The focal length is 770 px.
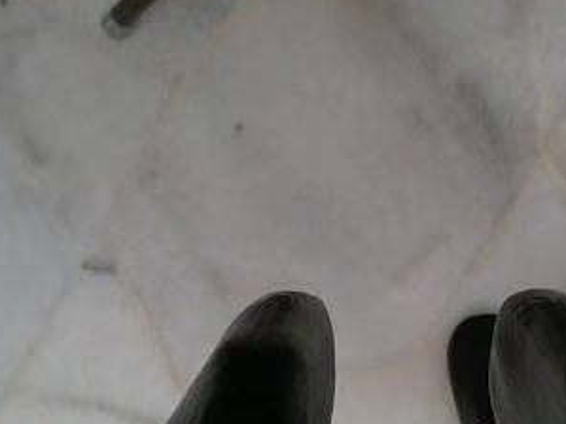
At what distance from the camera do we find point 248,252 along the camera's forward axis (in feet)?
2.336

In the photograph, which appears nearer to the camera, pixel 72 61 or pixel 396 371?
pixel 396 371

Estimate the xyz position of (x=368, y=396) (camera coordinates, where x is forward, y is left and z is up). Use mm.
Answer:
(665, -75, -162)

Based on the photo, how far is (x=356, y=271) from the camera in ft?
2.250

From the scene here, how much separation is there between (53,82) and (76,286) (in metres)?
0.203

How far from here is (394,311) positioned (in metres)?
0.672

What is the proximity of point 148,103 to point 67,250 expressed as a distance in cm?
16.0

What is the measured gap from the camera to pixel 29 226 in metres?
0.767

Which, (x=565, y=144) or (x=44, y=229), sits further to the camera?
(x=44, y=229)

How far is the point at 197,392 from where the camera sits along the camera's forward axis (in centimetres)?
9.4

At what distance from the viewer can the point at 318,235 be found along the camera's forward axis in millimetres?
699

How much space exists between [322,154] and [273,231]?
8.4 centimetres

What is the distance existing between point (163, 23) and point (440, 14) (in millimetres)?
264

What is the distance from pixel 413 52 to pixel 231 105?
0.175 meters

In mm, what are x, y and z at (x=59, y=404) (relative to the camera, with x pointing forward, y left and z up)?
(733, 208, -181)

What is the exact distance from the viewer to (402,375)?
2.169 feet

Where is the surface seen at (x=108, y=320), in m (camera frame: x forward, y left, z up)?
(0.734, 0.161, -0.103)

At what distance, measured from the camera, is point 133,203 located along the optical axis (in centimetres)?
74.5

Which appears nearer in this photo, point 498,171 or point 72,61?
point 498,171

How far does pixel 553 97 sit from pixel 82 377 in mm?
501

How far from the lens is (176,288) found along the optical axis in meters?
0.723
